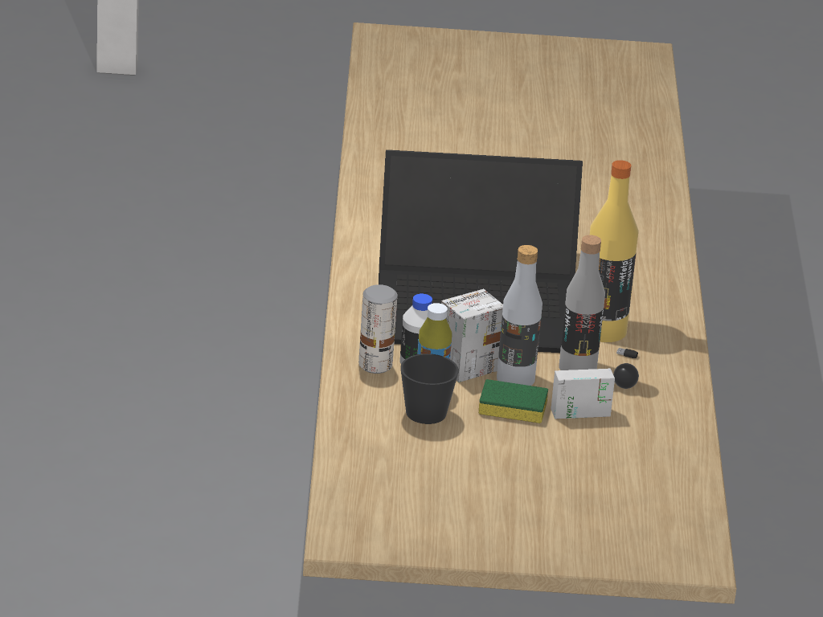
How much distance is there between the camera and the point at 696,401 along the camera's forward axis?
4.672 metres

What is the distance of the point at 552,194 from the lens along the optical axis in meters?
4.923

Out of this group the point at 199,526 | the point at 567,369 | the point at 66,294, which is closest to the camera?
the point at 567,369

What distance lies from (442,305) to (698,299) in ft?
1.805

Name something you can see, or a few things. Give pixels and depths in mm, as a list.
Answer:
- can [378, 328]: 4636 mm
- bottle [521, 323]: 4610 mm

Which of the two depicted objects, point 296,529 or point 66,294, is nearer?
point 296,529

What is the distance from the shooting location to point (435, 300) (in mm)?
4859

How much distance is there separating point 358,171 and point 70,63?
1.899 metres

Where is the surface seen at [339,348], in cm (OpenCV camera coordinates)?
(-11.3, 6.3, 474.0)

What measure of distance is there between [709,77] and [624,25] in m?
0.322

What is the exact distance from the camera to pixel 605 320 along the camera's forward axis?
4.785 metres

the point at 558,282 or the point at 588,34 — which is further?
the point at 588,34

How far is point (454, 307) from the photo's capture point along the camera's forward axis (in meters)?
4.642

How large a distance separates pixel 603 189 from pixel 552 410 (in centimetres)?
74.1

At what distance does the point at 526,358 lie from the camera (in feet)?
15.239

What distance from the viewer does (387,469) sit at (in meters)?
4.455

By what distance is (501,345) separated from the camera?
4.650 metres

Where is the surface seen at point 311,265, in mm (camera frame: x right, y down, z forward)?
(-208, -89, 6253)
